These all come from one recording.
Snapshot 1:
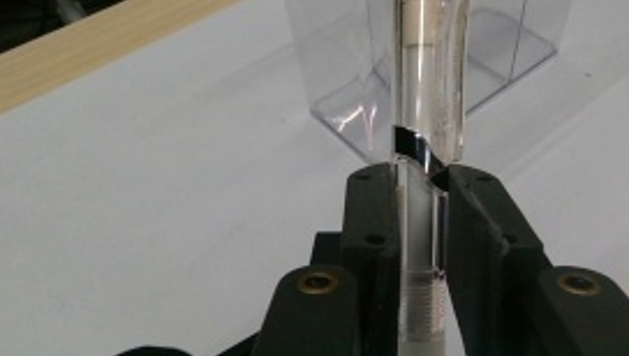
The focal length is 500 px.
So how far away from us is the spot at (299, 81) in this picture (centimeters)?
27.3 centimetres
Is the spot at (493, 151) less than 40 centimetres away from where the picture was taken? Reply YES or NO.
YES
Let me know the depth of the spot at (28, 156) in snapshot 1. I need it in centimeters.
26.7 centimetres
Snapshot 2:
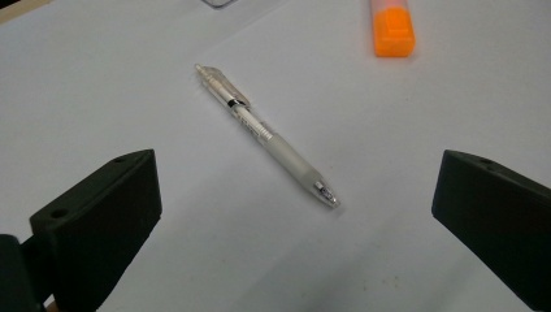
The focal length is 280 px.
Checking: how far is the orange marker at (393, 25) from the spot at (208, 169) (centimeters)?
16.3 centimetres
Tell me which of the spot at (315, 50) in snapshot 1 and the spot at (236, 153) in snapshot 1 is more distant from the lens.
the spot at (236, 153) in snapshot 1
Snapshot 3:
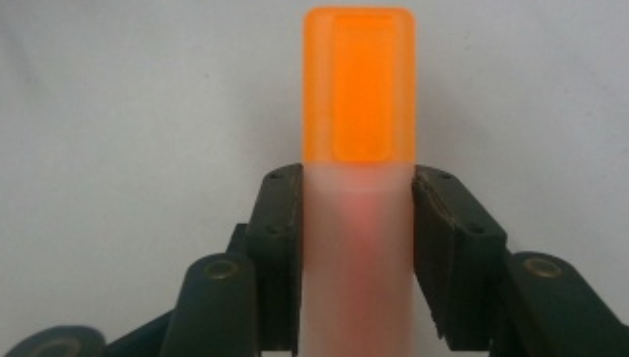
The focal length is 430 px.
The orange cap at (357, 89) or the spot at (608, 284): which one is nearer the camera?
the orange cap at (357, 89)
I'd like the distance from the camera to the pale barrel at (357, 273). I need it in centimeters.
8.6 centimetres
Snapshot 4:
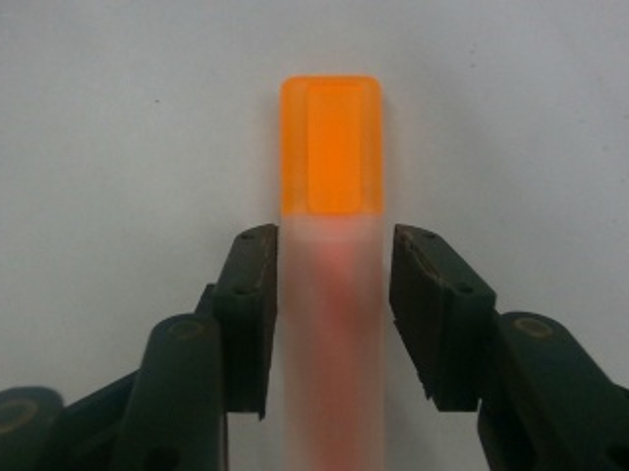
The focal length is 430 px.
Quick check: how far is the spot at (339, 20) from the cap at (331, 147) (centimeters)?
4.2 centimetres
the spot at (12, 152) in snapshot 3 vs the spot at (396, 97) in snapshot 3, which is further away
the spot at (12, 152) in snapshot 3
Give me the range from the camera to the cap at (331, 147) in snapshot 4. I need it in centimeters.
10.4 centimetres
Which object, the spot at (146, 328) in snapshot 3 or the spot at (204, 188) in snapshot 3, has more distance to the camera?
the spot at (204, 188) in snapshot 3
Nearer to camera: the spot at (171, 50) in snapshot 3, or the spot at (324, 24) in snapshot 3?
the spot at (324, 24) in snapshot 3
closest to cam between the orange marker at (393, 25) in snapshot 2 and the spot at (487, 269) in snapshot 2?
the spot at (487, 269) in snapshot 2
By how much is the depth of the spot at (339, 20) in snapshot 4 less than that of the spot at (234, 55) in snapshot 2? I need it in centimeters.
11.1 centimetres
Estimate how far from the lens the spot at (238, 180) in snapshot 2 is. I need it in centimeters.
16.9 centimetres
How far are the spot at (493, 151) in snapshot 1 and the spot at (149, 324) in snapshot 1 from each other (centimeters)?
16.0 centimetres
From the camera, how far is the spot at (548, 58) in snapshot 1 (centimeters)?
25.3 centimetres
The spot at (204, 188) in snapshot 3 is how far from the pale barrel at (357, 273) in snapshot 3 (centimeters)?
7.2 centimetres
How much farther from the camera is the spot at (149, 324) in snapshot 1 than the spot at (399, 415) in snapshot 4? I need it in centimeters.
7.3 centimetres
